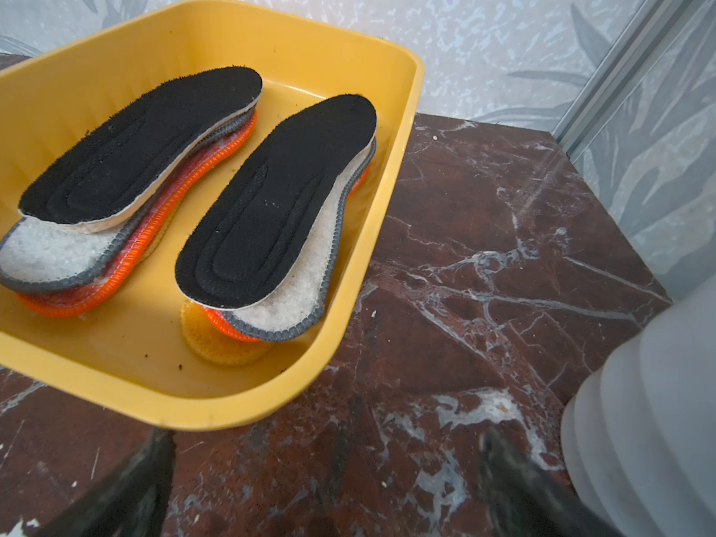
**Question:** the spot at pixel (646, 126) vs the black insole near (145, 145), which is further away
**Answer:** the spot at pixel (646, 126)

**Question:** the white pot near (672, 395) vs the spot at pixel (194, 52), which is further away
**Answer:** the spot at pixel (194, 52)

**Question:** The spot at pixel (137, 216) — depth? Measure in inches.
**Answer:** 7.0 in

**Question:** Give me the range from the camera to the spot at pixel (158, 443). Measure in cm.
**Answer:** 8.0 cm

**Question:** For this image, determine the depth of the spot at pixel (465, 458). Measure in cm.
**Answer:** 16.7 cm

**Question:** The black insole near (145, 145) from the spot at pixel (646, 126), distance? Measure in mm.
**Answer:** 504 mm

